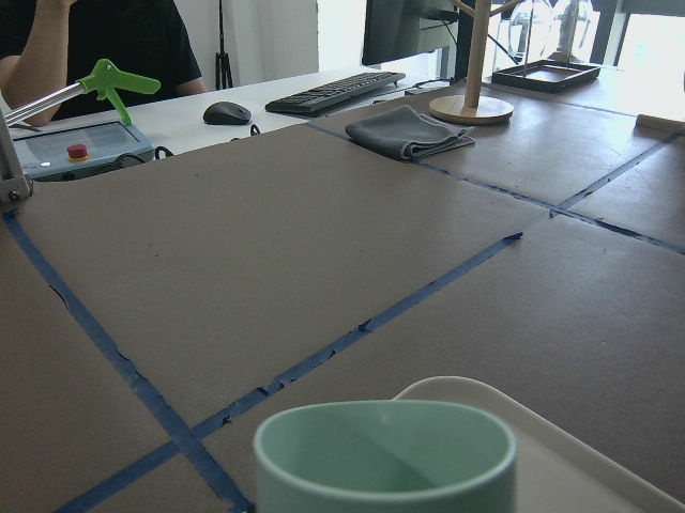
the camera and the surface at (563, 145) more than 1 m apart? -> No
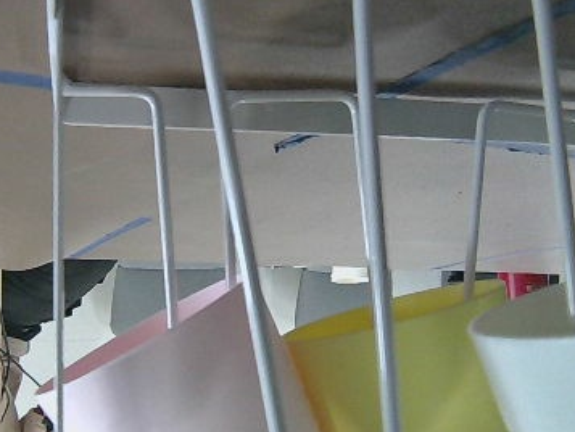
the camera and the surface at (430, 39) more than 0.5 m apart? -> No
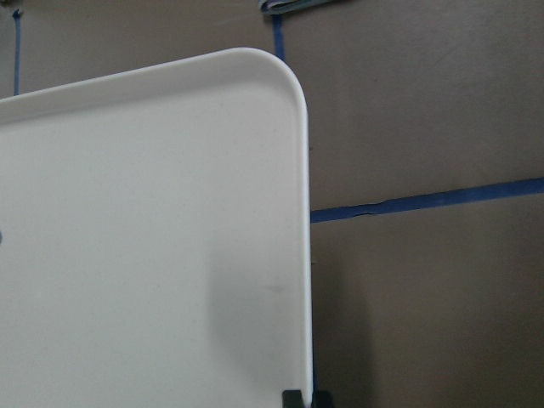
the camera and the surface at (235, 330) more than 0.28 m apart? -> No
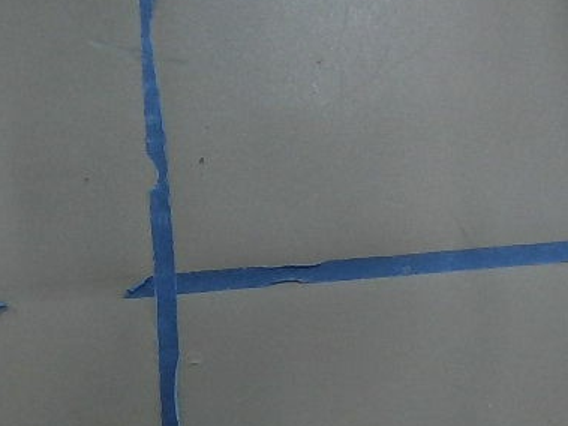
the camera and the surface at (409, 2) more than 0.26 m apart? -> Yes
